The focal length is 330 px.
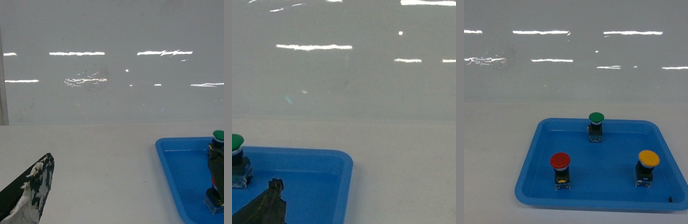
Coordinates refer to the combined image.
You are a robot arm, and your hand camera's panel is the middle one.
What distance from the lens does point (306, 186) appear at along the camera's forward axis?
0.509 meters

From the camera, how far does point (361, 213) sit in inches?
18.11

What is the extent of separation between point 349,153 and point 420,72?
0.756 feet

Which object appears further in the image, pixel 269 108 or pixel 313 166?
pixel 269 108

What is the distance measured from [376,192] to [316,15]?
14.80 inches

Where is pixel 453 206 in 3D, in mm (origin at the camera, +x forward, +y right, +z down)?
(465, 159, 139)

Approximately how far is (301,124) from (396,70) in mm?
222

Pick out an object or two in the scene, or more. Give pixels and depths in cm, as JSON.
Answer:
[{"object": "tray", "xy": [317, 191], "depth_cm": 50.0}]

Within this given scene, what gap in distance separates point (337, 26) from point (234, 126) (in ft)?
0.932

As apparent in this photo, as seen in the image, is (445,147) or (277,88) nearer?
(445,147)

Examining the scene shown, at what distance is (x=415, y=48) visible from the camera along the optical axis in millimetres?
667

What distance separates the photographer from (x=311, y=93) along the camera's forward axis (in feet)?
2.320

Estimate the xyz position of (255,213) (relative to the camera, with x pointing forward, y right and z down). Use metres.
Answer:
(0.086, -0.022, 0.026)

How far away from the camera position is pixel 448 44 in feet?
2.159

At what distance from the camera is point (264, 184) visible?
517 millimetres

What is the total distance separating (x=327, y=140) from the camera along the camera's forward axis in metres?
0.627

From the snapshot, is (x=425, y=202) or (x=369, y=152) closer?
(x=425, y=202)

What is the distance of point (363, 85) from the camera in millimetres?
692
